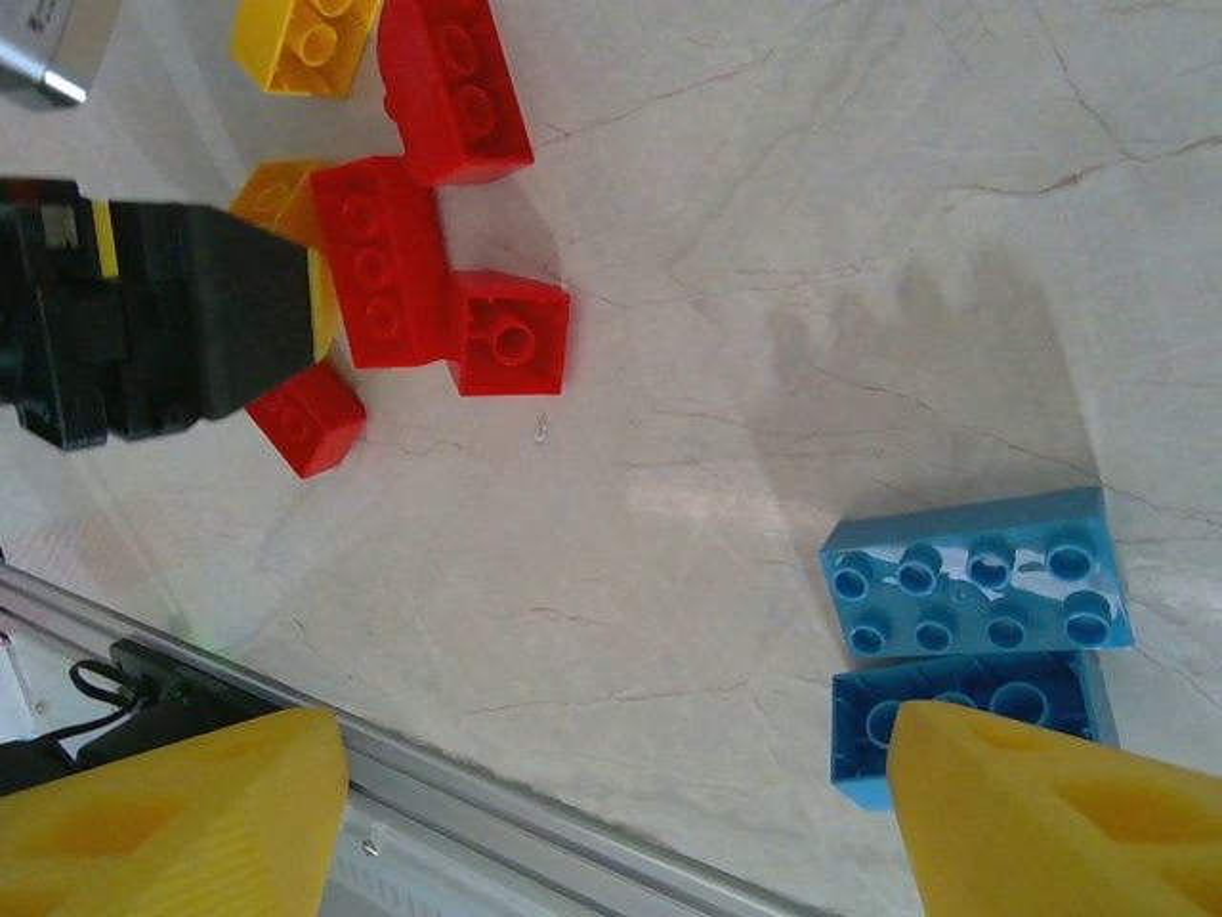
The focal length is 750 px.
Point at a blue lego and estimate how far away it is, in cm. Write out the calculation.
Location: (1003, 574)
Edge pixels: (964, 507), (985, 652)
Apparent size = sqrt((985 - 964)**2 + (652 - 507)**2) = 147 px
Real size ~ 3.5 cm
Distance from the camera = focal length * real size / apparent size = 750 * 3.5 / 147 = 17.9 cm
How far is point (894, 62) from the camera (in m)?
0.165
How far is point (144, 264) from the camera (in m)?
0.194
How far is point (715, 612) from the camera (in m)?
0.239
